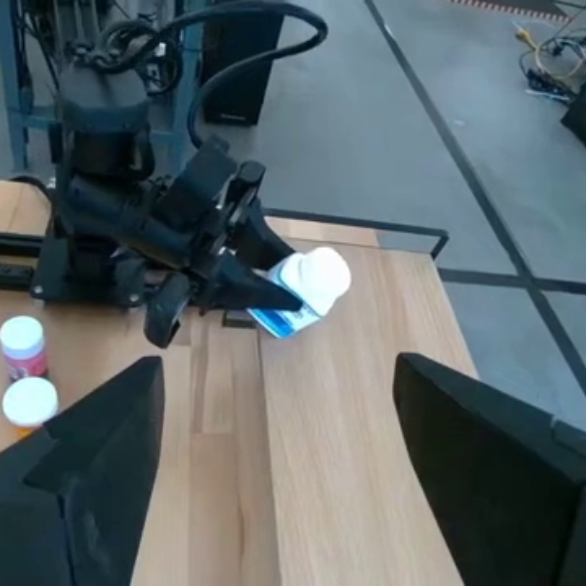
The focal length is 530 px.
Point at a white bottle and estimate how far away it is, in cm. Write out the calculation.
Location: (311, 274)
Edges: (263, 327), (338, 252)
Size in the image = √((338 − 263)² + (327 − 252)²) = 106 px
Real size ≈ 8.7 cm
Distance = focal length × real size ÷ size in the image = 530 × 8.7 ÷ 106 = 43.5 cm
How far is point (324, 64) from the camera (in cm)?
264.0
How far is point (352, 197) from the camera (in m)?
1.929
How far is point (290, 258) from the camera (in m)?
0.433
